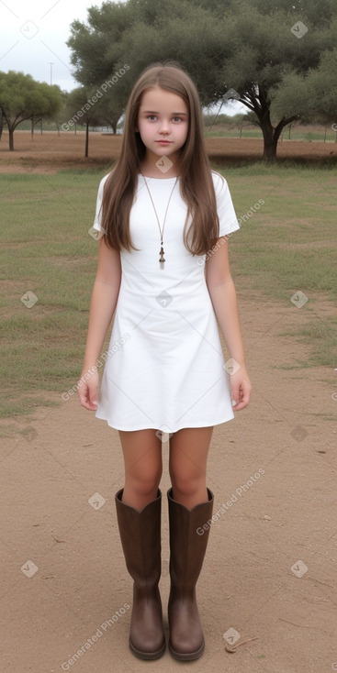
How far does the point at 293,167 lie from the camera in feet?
71.7

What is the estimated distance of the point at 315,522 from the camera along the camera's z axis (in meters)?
3.17

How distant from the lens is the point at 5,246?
32.7 ft

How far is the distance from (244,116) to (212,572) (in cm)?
3928

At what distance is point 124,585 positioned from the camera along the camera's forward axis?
2.76 meters

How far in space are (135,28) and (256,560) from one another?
24.4 metres

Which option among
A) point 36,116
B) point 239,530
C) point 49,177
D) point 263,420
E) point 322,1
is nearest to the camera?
point 239,530

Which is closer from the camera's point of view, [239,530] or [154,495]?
[154,495]

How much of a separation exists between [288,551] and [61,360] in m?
2.85

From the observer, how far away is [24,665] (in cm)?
231

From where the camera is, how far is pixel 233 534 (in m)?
3.08

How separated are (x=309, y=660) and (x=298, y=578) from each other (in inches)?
18.7

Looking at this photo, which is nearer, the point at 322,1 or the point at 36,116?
the point at 322,1

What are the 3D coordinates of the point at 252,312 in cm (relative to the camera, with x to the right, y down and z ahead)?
(73, -21, 692)

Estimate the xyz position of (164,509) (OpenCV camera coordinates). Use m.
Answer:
(-0.02, 0.73, 3.37)

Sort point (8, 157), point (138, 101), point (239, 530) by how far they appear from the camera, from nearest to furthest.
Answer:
1. point (138, 101)
2. point (239, 530)
3. point (8, 157)

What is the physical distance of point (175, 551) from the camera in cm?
237

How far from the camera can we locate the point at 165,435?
3686 millimetres

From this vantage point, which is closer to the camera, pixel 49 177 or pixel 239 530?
pixel 239 530

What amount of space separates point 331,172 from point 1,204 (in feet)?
30.5

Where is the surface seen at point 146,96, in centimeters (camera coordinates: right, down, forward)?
(-6, -64, 212)

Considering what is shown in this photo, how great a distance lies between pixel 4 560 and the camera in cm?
290

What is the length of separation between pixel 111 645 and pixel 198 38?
22.7 m
